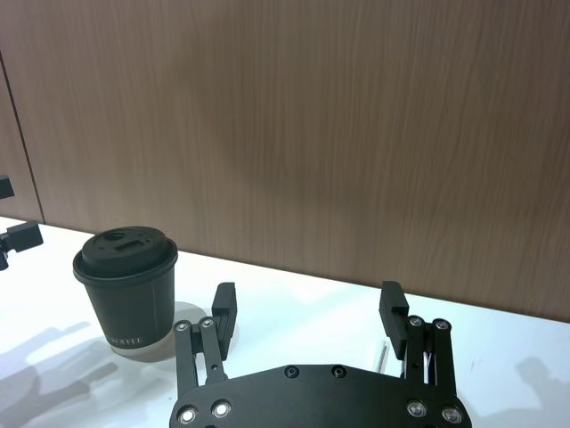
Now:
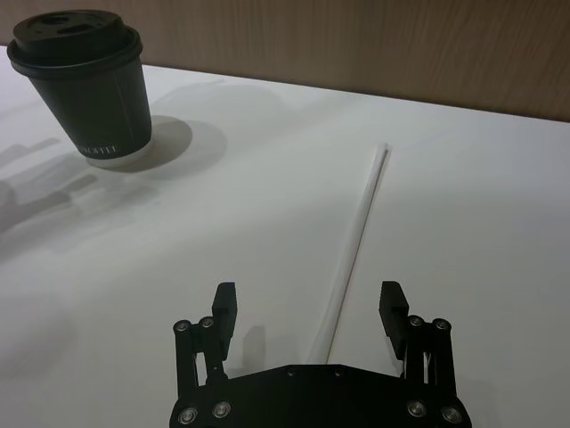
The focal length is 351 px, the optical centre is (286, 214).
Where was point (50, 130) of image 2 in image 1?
[84, 315]
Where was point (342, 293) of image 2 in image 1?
out of view
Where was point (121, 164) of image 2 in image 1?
[142, 353]
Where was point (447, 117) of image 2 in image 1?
[440, 311]
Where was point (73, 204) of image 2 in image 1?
[91, 396]
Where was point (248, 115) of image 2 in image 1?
[260, 304]
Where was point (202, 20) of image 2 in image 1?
[227, 221]
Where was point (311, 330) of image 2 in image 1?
out of view
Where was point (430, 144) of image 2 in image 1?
hidden
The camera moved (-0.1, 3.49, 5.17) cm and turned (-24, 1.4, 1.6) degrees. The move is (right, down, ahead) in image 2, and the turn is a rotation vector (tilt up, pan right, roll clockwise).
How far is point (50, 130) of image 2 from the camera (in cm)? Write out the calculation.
Same point in image 1: (84, 315)
Lens distortion: small
Without the rotation = (84, 315) rotated by (24, -1.4, -1.6) degrees = (80, 171)
Parallax in y = 171 - 130 = 41 px
Pixels from centre = 171 - 214 = -43 px
Depth = (focal length × move down - pixels from centre × move ahead) / parallax = (351 × 3.49 - (-43) × 5.17) / 41 = (1224.99 - (-222.31)) / 41 = 1447.3 / 41 = 35.3 cm
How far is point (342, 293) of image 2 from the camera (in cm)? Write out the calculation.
Same point in image 1: out of view, so can't triangulate
Depth ≈ 22.2 cm
